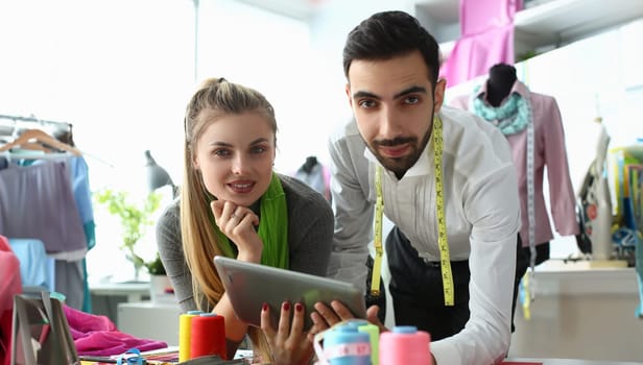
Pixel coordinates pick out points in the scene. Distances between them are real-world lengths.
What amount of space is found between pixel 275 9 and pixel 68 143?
217 centimetres

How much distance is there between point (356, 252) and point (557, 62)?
2052mm

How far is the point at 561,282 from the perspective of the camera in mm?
3145

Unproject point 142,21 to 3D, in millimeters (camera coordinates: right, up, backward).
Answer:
(-1132, 1020, -4430)

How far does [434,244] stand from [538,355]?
158cm

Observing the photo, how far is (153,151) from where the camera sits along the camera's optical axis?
4402mm

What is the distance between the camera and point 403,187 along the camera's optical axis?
1.79 m

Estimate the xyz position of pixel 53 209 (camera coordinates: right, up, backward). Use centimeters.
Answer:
(-126, -13, -331)

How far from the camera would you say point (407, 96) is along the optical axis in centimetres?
150

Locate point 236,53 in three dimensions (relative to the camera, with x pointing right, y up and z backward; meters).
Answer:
(-0.60, 0.91, -4.94)

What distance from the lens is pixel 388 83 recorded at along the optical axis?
4.88 ft

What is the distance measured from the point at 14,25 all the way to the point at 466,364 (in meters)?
3.38

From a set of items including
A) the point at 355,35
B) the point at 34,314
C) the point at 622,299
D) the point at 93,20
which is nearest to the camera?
the point at 34,314

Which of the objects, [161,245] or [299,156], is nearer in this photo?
[161,245]

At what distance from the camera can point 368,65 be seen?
4.99 ft

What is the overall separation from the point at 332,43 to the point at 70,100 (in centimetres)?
195

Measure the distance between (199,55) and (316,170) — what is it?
3.82 ft

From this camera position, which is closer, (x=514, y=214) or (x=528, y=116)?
(x=514, y=214)

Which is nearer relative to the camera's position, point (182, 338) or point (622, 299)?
point (182, 338)

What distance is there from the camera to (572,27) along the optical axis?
3867mm

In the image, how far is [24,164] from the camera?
3463 millimetres

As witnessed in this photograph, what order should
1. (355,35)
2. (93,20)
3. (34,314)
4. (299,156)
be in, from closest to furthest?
(34,314) < (355,35) < (93,20) < (299,156)

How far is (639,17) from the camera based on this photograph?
11.9 feet
